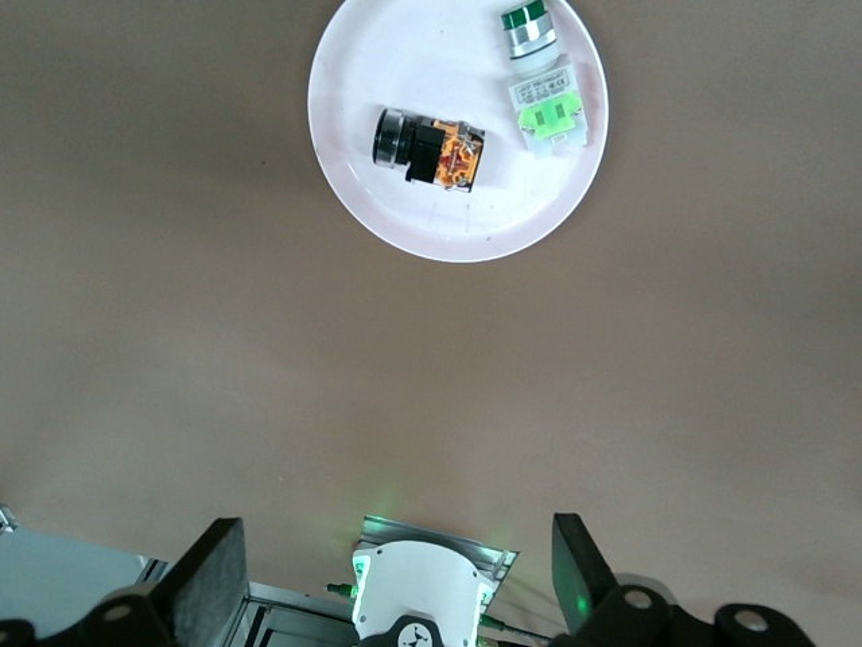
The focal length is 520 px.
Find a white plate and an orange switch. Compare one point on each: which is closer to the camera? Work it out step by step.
White plate: pixel (445, 236), depth ≈ 38.4 cm
Orange switch: pixel (434, 150), depth ≈ 32.0 cm
Comparison: 32.0 < 38.4
Answer: orange switch
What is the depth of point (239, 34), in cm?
32.5
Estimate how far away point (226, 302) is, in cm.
46.1
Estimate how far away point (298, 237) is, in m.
0.409
